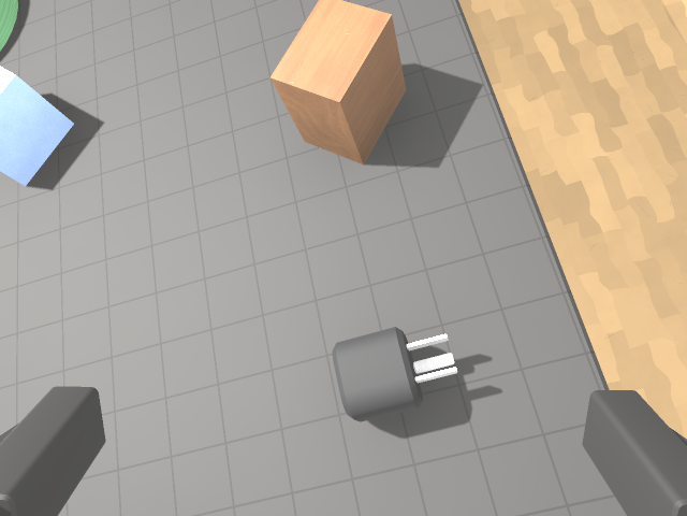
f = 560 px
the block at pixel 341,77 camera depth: 8.9 in.
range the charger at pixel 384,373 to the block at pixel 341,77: 4.6 in.
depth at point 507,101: 50.8 in.
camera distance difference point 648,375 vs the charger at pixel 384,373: 32.9 in.
